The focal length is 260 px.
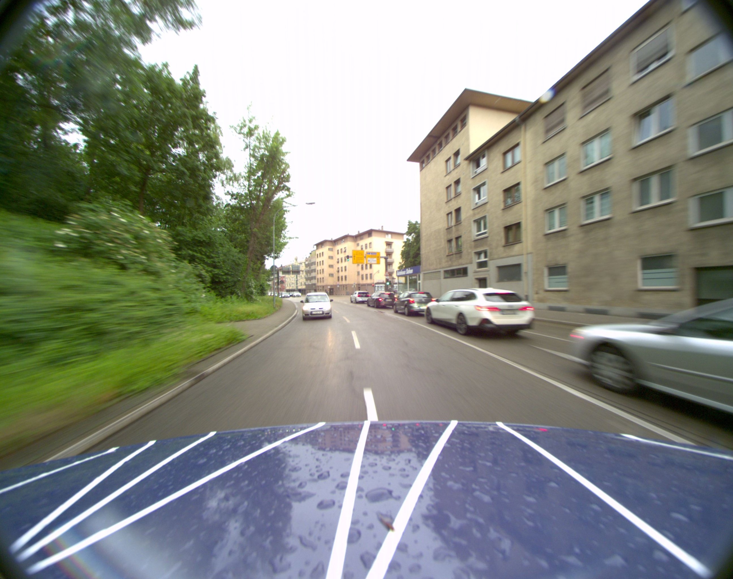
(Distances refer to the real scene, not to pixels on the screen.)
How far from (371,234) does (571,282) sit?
59.7 meters

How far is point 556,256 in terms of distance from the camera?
50.0ft

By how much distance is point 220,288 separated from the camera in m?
20.7

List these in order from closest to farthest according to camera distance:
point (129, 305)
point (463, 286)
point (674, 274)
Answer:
1. point (129, 305)
2. point (674, 274)
3. point (463, 286)

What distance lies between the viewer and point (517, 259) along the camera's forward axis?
18.1m

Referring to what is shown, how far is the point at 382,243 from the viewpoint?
7160cm

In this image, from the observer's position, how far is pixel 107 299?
17.9ft

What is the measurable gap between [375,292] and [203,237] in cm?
5041

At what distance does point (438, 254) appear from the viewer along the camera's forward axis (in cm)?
2843

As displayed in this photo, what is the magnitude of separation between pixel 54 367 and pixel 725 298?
17879 mm

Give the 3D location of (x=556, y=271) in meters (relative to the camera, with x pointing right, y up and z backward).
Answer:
(11.26, 1.22, -15.39)

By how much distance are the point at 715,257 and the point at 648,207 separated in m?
3.13

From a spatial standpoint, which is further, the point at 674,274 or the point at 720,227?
the point at 674,274

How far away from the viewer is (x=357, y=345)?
7.73 metres

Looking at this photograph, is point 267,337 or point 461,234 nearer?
point 267,337

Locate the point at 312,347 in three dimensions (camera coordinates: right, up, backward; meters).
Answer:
(-1.70, -1.68, -7.89)

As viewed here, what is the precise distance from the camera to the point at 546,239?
15858 millimetres

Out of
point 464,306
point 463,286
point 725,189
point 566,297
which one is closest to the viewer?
point 464,306

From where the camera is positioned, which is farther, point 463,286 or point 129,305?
point 463,286

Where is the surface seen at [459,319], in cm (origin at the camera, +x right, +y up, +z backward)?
(295, -89, -827)

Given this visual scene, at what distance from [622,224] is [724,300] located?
455 centimetres

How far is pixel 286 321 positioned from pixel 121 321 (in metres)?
9.38

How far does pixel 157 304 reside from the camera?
6.50 meters
